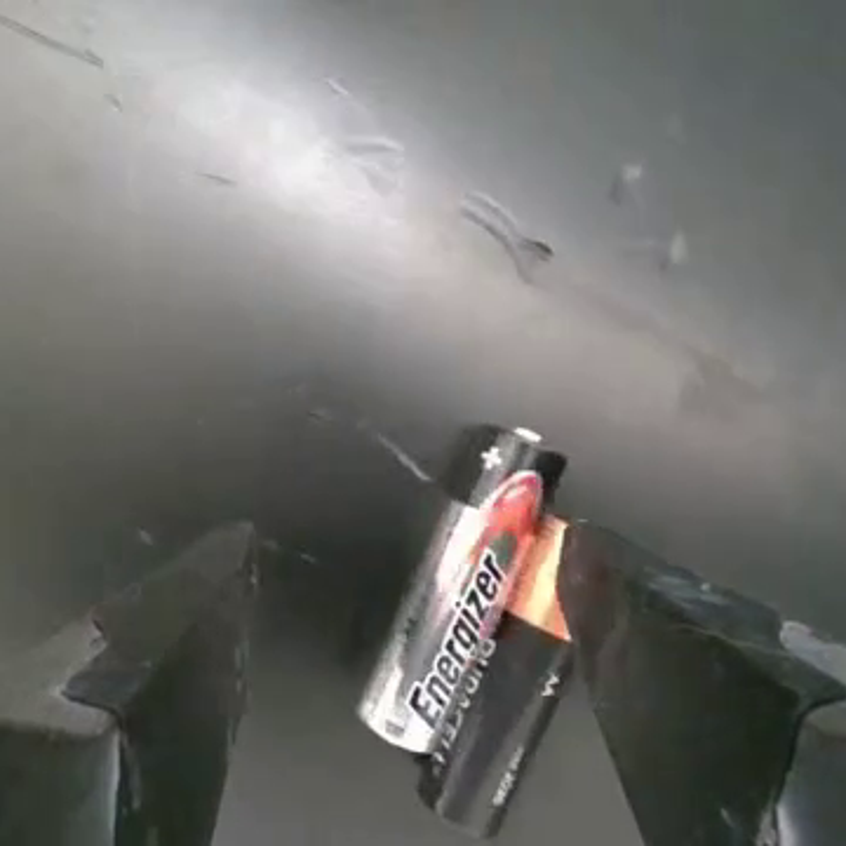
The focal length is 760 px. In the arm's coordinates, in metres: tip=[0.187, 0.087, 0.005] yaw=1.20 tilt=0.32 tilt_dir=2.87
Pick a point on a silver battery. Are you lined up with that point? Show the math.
Silver battery: at (475, 616)
Where the gripper would land: (404, 537)
Offset right in the picture ≈ 0.011 m
Offset up in the picture ≈ -0.011 m
Picture right, in the arm's axes = (cos(yaw), sin(yaw)) = (cos(1.20), sin(1.20)) = (0.362, 0.932)
Picture up, in the arm's axes = (-sin(yaw), cos(yaw)) = (-0.932, 0.362)
Move = offset right · picture right + offset up · picture up = 0.011 · (0.362, 0.932) + (-0.011) · (-0.932, 0.362) = (0.014, 0.006) m
Target = tip + move = (0.187, 0.087) + (0.014, 0.006) = (0.201, 0.093) m
Distance to move = √(0.014² + 0.006²) = 0.015 m
Lined up (within 0.02 m)? 0.015 < 0.02, so yes
